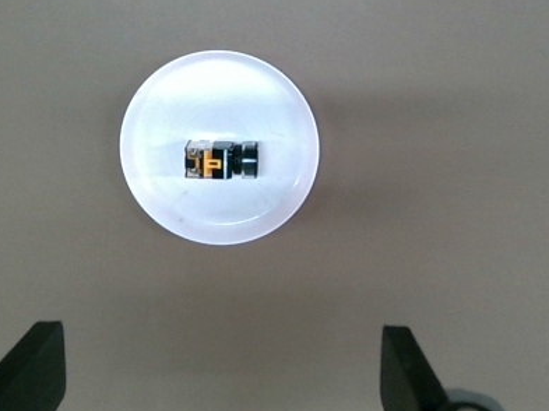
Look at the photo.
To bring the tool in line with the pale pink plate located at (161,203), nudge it left.
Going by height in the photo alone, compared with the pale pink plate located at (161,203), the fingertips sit lower.
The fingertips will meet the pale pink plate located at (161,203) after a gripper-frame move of 8 centimeters to the left, 4 centimeters down and 36 centimeters forward.
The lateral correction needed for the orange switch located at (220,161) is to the left.
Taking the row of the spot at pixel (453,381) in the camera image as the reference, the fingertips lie above it.
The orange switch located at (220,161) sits 49 centimeters from the camera.
